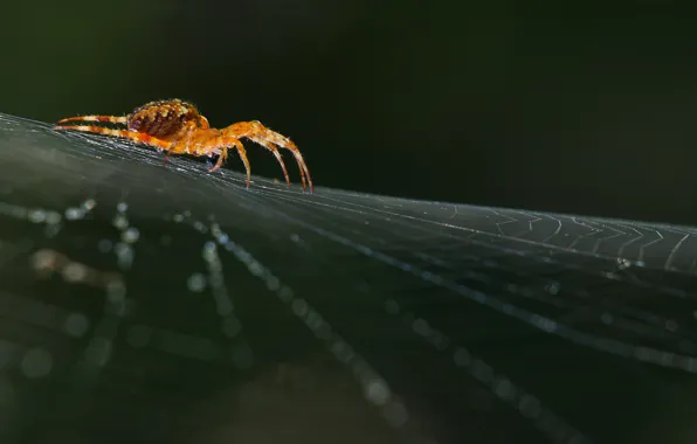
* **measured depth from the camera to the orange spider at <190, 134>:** 10 centimetres
